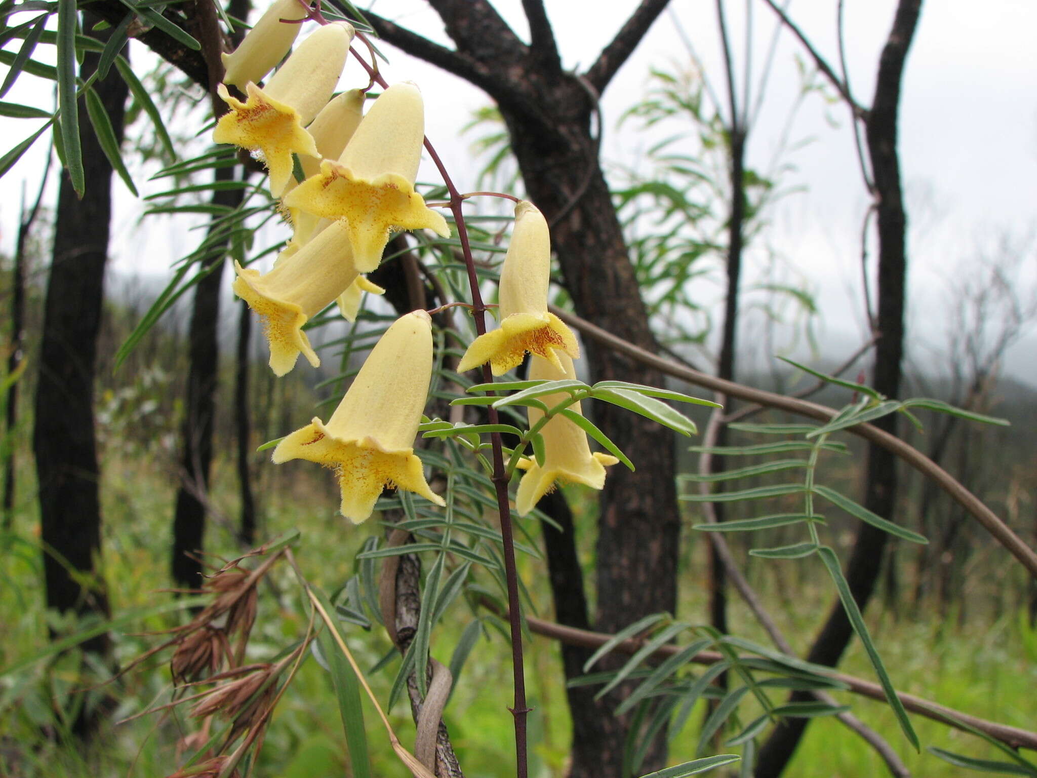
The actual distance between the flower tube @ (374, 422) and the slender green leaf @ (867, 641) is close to 7.1 centimetres.
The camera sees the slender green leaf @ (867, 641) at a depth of 12.5 centimetres.
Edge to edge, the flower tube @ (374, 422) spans 1.6 centimetres.
